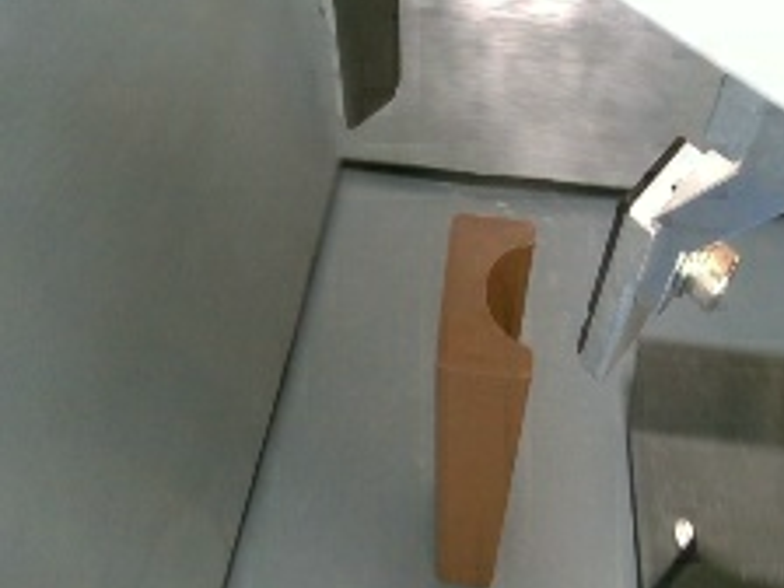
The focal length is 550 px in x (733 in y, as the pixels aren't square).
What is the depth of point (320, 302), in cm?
36.2
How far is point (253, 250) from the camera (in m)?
0.334
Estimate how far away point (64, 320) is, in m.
0.245
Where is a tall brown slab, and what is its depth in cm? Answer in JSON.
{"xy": [484, 379], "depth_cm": 16.2}
